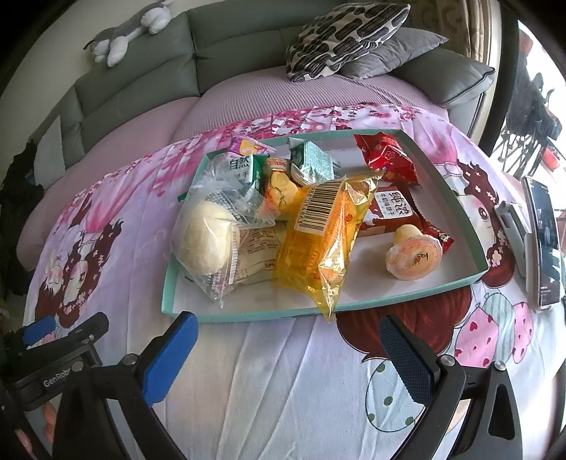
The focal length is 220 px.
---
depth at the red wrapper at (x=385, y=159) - 0.21 m
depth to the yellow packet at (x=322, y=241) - 0.13 m
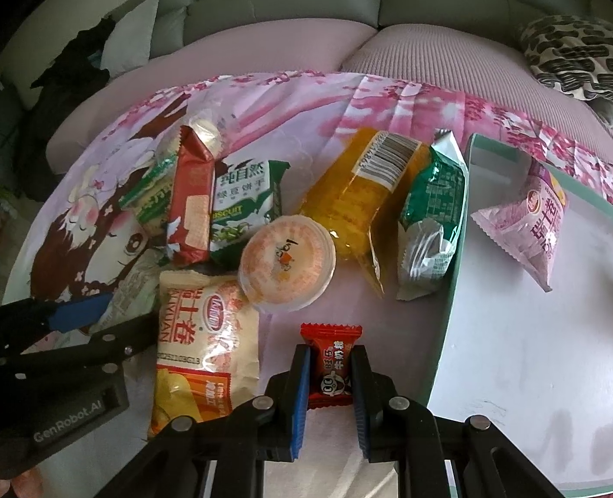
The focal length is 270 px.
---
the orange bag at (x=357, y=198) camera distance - 0.13 m
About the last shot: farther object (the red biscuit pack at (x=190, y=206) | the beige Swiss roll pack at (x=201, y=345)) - the red biscuit pack
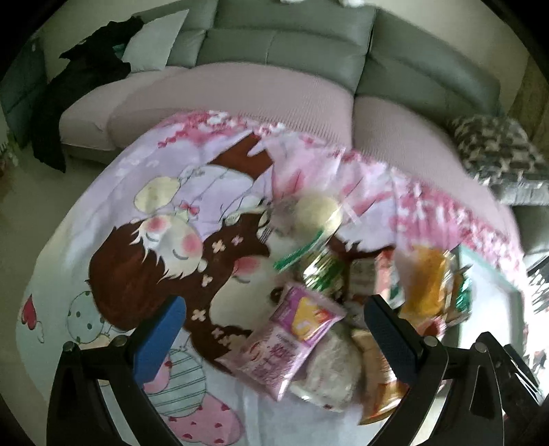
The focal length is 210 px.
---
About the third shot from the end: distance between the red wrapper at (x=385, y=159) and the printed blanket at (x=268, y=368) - 0.23 m
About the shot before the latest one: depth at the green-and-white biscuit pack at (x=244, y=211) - 0.16 m
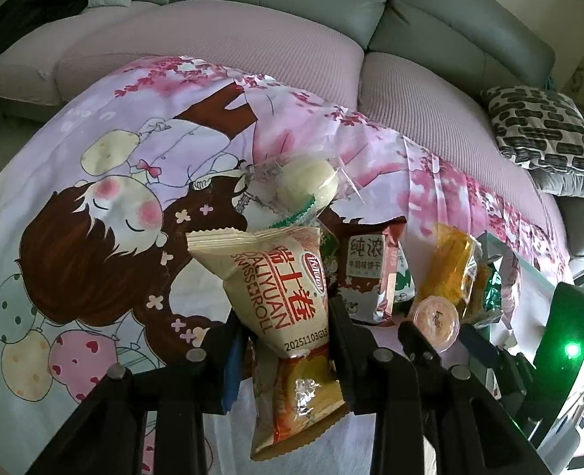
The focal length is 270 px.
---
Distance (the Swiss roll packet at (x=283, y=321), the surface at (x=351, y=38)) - 0.97 m
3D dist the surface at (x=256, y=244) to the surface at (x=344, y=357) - 0.06 m
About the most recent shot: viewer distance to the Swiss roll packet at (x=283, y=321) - 0.09 m
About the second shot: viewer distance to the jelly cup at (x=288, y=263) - 0.12 m
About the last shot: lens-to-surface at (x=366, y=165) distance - 0.31 m
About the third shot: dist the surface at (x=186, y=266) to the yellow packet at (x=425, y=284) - 0.26 m
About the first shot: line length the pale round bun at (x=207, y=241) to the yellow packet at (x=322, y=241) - 0.08 m
